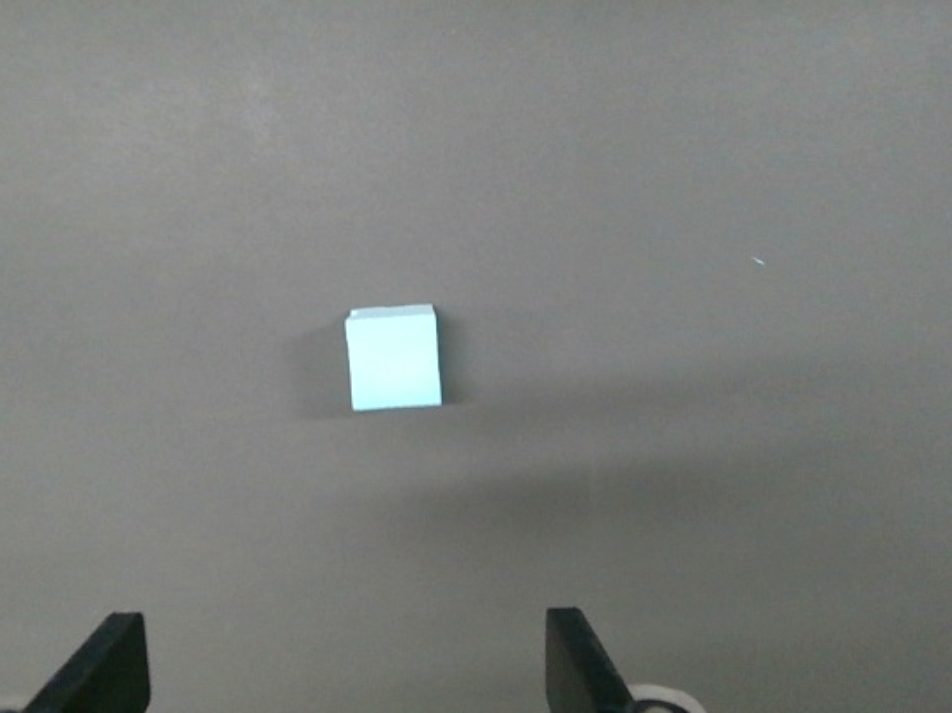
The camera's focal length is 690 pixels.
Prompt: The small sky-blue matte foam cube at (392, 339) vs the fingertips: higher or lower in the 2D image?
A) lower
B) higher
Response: B

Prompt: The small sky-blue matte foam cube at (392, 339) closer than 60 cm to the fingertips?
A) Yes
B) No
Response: A

